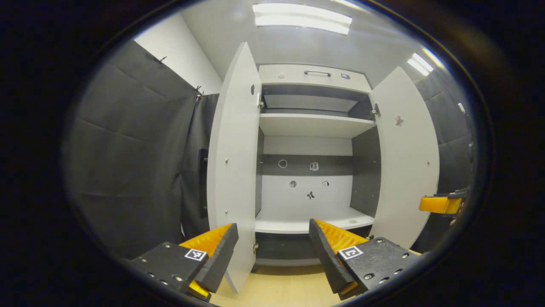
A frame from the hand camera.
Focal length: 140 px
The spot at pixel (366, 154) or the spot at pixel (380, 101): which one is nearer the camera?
Pretty sure it's the spot at pixel (380, 101).
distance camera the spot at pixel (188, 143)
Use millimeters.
The spot at pixel (188, 143) sits about 888 mm away.
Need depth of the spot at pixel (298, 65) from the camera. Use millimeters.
Around 476 mm.
